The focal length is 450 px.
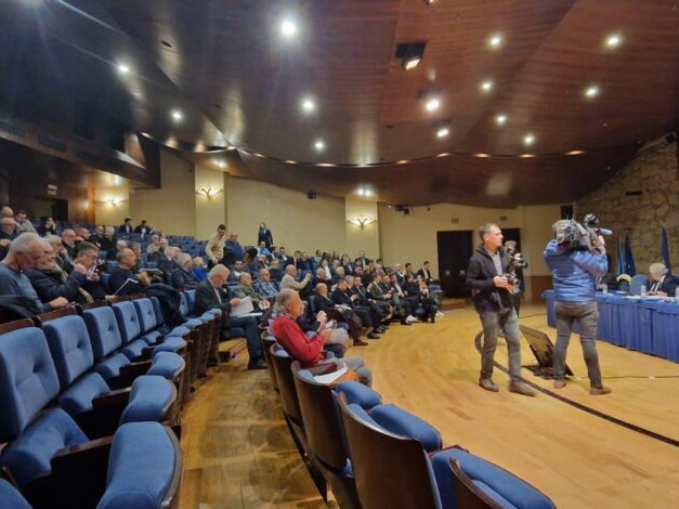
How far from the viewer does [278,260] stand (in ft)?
29.8

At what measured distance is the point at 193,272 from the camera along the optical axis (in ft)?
17.7

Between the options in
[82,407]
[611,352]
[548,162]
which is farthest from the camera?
[548,162]

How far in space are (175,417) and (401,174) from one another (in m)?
9.52

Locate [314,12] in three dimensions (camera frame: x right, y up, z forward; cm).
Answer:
(-24, 230, 426)

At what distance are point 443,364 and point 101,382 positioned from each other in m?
3.34

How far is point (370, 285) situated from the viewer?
794 centimetres

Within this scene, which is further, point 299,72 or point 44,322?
point 299,72

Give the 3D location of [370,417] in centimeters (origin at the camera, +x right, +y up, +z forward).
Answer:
(8, -42, 116)

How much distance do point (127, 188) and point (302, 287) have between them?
343 inches

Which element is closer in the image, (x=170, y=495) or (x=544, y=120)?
(x=170, y=495)

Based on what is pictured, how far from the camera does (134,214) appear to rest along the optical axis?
1297 centimetres

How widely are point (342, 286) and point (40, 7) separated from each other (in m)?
5.81

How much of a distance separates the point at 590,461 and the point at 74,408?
85.4 inches

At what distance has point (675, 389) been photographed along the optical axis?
10.9 ft

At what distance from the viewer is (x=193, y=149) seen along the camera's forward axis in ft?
37.5

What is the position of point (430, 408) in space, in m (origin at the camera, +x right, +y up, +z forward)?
(0.58, -0.99, 2.92)

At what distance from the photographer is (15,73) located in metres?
7.91

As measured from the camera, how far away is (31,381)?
1105 millimetres

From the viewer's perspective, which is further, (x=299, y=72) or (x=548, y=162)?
(x=548, y=162)

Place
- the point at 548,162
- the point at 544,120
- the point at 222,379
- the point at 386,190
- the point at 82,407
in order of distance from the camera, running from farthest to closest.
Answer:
the point at 386,190 → the point at 548,162 → the point at 544,120 → the point at 222,379 → the point at 82,407

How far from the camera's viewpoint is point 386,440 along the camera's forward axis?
865 mm

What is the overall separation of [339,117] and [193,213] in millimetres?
7450
